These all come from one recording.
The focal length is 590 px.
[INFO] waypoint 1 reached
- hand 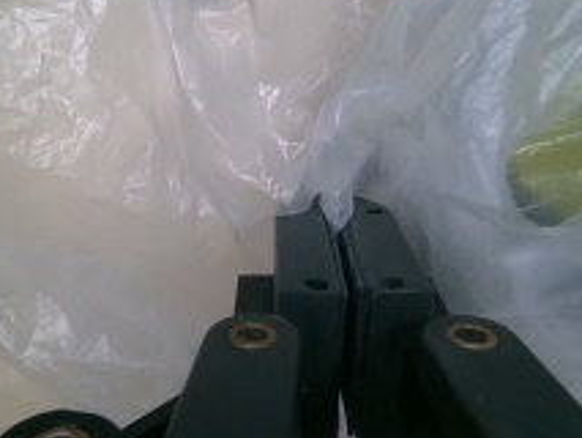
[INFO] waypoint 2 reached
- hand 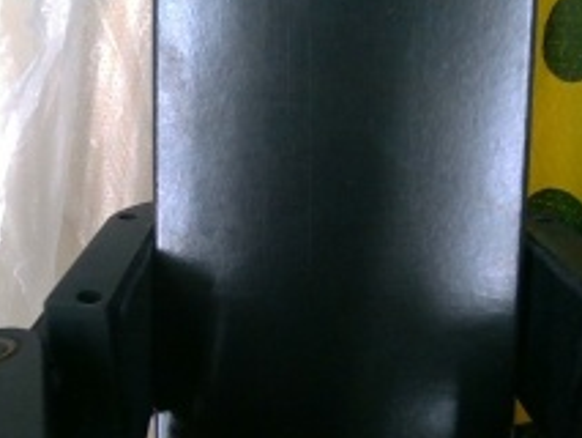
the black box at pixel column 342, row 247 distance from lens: 9 cm
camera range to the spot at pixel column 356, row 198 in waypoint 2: 9 cm
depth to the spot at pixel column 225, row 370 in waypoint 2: 9 cm
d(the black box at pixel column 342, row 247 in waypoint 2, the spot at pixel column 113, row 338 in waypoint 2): 3 cm
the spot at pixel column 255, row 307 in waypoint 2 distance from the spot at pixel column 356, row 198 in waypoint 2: 2 cm
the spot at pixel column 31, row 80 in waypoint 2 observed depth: 14 cm
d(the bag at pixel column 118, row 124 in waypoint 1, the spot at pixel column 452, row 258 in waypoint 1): 8 cm
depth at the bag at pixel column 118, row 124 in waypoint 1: 13 cm
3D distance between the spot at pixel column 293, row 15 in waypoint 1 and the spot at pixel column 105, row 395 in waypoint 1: 9 cm
